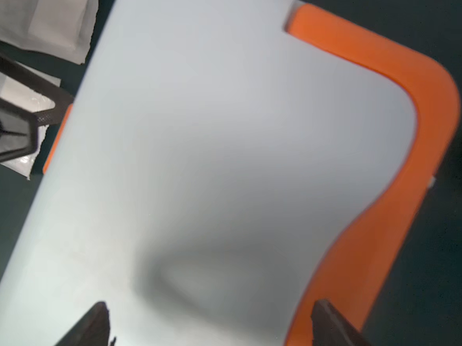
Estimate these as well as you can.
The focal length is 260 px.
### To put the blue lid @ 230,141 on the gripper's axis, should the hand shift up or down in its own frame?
Go up.

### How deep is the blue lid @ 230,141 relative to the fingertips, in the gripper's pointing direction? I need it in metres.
Roughly 0.042 m ahead of the tips.

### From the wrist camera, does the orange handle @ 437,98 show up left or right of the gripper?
Right!

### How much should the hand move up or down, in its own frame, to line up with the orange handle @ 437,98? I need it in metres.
Shift 0.064 m up.

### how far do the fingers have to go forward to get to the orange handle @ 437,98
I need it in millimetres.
About 43 mm.

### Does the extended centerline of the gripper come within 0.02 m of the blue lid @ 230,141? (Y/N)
N.

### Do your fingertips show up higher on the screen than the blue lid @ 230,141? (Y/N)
N.

